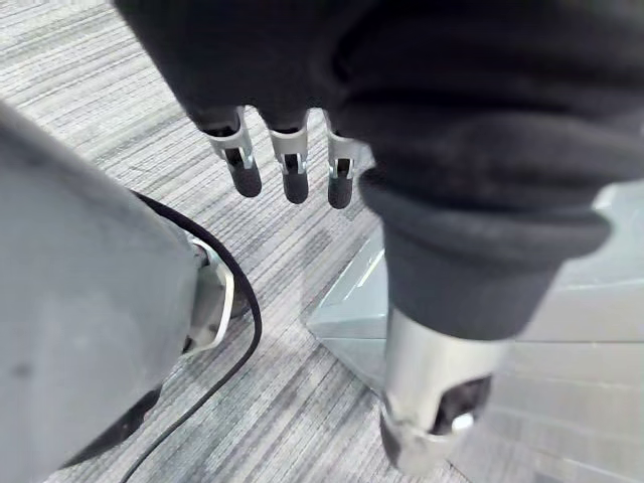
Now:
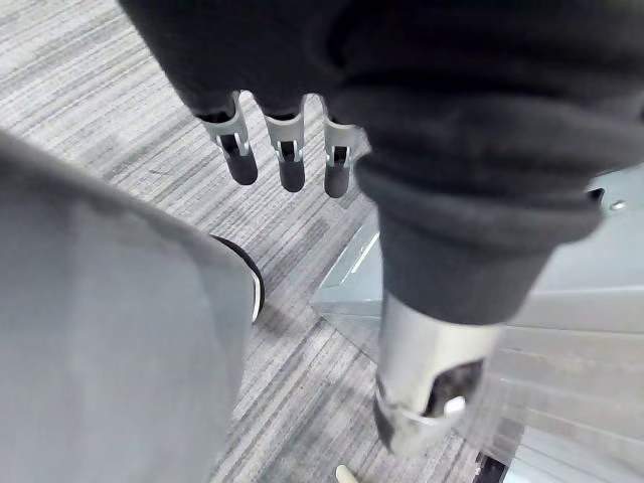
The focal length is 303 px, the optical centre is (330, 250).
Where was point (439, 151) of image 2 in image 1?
on the gripper
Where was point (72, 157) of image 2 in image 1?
hidden
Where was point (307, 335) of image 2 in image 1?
[303, 365]
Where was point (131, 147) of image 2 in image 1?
[111, 140]
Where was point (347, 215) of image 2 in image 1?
[352, 228]
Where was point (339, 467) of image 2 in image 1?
out of view
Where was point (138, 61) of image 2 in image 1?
[130, 54]
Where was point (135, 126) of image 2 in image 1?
[118, 118]
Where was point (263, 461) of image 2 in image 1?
out of view
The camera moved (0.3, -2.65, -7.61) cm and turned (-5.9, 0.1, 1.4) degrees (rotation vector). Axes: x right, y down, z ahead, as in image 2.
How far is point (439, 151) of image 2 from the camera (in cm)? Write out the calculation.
Same point in image 1: it moves with the camera, so can't triangulate
Estimated depth ~ 4.8 cm
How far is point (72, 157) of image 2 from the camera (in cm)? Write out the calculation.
Same point in image 1: hidden, so can't triangulate
Estimated depth ~ 46.8 cm
